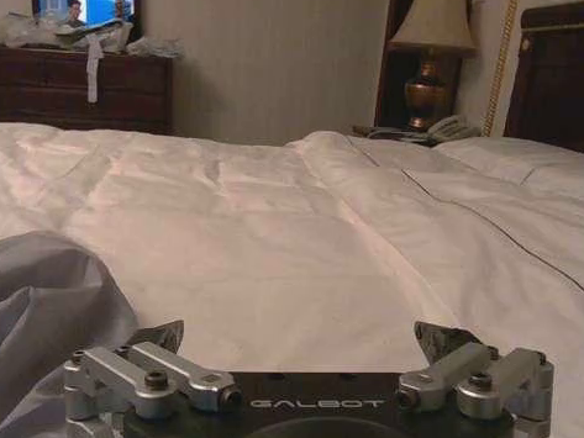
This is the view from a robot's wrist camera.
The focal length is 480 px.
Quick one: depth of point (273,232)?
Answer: Maybe 33.9in.
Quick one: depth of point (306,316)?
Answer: Maybe 23.3in.
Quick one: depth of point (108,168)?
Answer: Maybe 49.0in.
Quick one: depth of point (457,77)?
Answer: Maybe 107.0in.
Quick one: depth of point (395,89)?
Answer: Maybe 145.9in.
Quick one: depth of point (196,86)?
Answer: Maybe 143.5in.
